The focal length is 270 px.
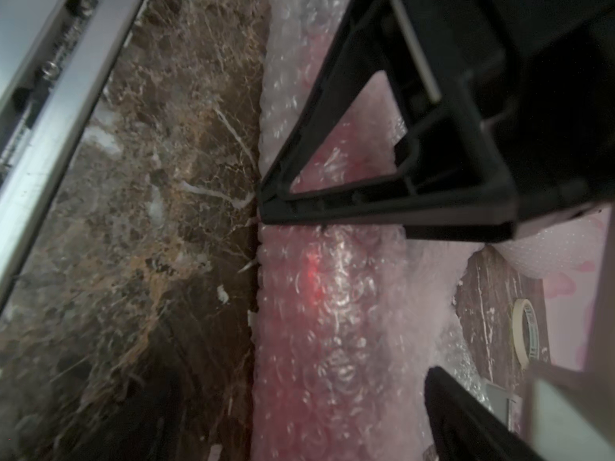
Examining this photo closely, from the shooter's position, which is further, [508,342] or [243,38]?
[508,342]

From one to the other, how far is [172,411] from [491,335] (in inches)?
14.26

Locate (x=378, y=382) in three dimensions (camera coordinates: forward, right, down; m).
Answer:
(0.096, 0.025, 0.051)

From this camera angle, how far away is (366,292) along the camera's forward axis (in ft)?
0.33

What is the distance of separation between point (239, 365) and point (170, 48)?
14.2 centimetres

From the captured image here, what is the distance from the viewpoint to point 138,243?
104 millimetres

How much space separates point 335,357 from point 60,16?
15.7 centimetres

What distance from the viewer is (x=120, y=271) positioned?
9.9 cm

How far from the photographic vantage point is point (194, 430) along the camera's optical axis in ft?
0.35

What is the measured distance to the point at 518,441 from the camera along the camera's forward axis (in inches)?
2.52

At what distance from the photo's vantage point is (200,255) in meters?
0.12

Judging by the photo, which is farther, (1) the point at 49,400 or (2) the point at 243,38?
(2) the point at 243,38

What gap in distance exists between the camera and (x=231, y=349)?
0.12 meters

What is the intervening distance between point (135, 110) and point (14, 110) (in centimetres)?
3.6

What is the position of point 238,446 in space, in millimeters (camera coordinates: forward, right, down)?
(119, -31, 91)

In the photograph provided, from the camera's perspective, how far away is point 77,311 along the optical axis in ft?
0.30

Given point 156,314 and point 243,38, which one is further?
point 243,38
